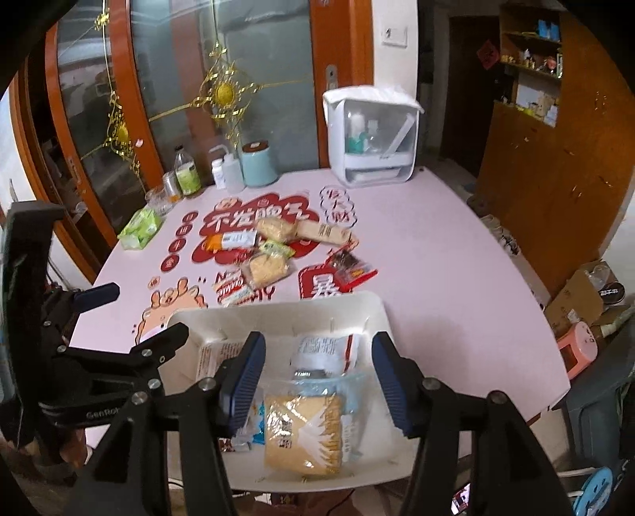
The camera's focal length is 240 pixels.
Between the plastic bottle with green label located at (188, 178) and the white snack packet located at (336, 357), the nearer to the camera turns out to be the white snack packet.
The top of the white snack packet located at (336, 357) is 0.055 m above the table.
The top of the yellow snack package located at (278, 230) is 0.035 m above the table.
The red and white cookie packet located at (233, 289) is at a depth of 0.432 m.
